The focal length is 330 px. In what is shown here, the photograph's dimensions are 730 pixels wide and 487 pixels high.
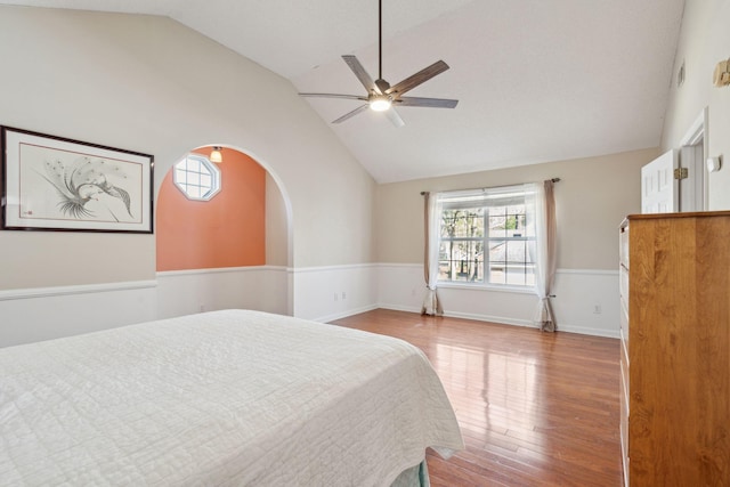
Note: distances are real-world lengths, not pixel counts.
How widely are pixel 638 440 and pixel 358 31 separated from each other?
3703 mm

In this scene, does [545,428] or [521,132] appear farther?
[521,132]

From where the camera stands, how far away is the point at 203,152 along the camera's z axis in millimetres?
4656

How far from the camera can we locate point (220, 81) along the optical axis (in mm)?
3549

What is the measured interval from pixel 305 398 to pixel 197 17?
143 inches

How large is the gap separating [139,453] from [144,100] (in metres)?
3.19

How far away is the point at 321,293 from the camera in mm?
4895

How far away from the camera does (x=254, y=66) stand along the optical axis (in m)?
3.89

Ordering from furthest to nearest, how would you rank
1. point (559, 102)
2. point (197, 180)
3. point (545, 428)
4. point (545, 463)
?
1. point (197, 180)
2. point (559, 102)
3. point (545, 428)
4. point (545, 463)

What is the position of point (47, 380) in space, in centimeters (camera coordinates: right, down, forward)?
(-109, 47, 112)

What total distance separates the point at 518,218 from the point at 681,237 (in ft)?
13.1

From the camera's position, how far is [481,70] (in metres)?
3.58

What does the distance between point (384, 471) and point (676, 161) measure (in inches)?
116

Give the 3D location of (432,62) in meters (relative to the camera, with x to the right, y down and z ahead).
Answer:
(0.75, -2.00, 3.60)

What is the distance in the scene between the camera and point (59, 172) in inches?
97.4

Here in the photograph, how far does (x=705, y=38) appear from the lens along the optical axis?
6.56 feet

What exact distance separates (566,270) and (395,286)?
8.92ft

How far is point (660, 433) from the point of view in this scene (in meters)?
1.16

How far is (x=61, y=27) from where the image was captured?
248 centimetres

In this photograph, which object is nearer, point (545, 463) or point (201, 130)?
point (545, 463)

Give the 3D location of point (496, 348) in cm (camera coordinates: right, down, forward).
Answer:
(152, 121, 377)

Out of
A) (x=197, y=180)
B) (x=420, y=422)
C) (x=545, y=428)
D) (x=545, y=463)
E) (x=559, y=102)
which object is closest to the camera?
(x=420, y=422)

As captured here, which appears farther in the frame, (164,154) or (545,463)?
(164,154)
